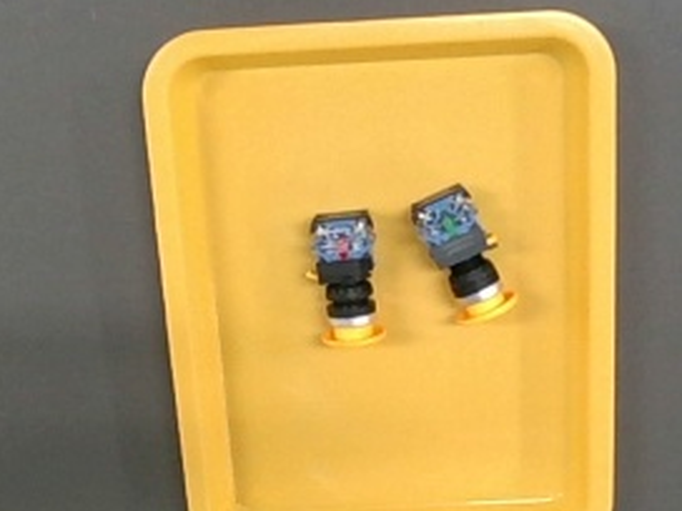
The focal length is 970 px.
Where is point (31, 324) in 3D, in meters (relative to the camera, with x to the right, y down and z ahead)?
(-0.197, 0.044, 0.620)

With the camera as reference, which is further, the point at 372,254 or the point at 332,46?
the point at 372,254

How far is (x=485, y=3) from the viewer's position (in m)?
0.564

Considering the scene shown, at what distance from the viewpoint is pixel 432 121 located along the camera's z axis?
1.894ft

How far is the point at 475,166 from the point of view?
58.3cm

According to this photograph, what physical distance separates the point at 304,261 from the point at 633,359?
215 mm

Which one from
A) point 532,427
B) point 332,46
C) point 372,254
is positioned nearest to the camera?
point 332,46

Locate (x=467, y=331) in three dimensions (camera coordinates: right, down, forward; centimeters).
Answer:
(7.9, 4.8, 60.6)

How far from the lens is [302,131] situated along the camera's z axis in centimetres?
58.2

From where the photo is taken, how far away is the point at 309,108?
579mm

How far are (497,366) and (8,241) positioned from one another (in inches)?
12.46

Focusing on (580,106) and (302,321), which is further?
(302,321)

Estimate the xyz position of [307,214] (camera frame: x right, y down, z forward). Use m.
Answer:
(-0.021, -0.025, 0.593)

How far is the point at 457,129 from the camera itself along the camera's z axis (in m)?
0.578

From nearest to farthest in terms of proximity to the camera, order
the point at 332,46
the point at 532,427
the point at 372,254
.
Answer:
the point at 332,46 < the point at 372,254 < the point at 532,427

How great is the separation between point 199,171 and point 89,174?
0.070 meters

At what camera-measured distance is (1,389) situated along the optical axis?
631 millimetres

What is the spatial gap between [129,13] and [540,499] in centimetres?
39.8

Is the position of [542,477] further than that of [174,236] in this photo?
Yes

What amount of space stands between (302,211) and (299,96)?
0.069m

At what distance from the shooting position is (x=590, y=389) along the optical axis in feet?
1.921

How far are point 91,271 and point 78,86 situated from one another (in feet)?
0.376

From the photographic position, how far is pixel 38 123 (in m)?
0.592
